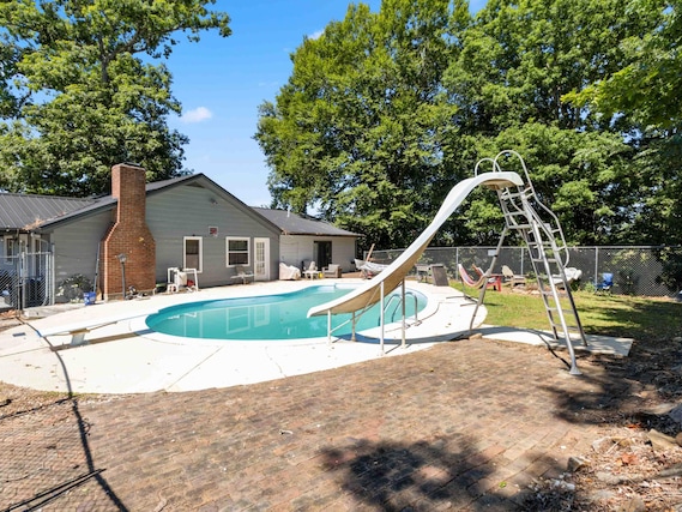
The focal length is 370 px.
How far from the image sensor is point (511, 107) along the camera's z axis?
760 inches

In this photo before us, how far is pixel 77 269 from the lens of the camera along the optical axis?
38.9 ft

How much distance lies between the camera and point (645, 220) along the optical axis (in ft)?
57.2

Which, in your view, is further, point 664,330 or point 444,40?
point 444,40

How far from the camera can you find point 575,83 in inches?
715

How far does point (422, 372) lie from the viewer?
518 cm

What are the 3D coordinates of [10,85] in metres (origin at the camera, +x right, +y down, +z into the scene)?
(-20.59, -10.58, 22.32)

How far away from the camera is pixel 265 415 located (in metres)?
3.77

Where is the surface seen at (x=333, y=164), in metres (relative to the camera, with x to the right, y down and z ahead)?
(-0.52, -6.12, 25.02)

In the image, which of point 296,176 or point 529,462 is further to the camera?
point 296,176

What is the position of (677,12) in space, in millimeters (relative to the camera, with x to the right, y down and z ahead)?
(5429, -3931, 6248)

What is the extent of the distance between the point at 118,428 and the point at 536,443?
12.4 feet

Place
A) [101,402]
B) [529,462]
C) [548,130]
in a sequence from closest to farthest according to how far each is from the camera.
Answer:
[529,462] → [101,402] → [548,130]

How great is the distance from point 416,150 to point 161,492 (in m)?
23.1

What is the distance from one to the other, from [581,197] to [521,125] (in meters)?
5.00

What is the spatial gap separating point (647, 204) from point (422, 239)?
16.4m

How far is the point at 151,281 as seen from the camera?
1332 cm

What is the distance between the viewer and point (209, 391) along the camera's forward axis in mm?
4526

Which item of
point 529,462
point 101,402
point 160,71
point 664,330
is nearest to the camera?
point 529,462

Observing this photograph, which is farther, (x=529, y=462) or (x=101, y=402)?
(x=101, y=402)

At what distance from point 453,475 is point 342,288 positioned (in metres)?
14.2

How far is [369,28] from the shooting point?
1070 inches

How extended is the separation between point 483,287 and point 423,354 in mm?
1800
